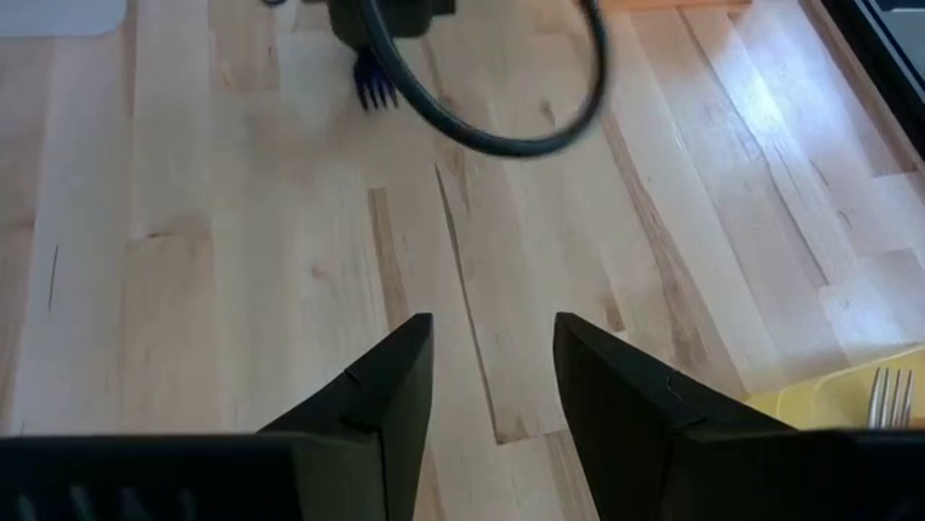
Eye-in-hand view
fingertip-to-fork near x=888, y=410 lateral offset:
right by 23.1 centimeters
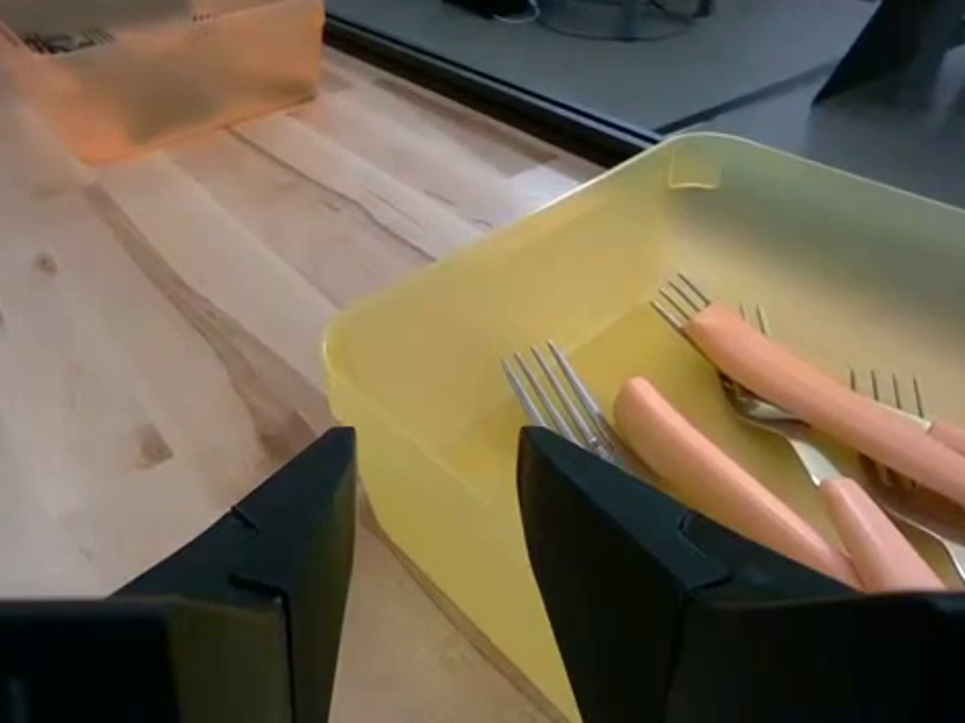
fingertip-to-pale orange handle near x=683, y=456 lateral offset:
right by 7.7 centimeters
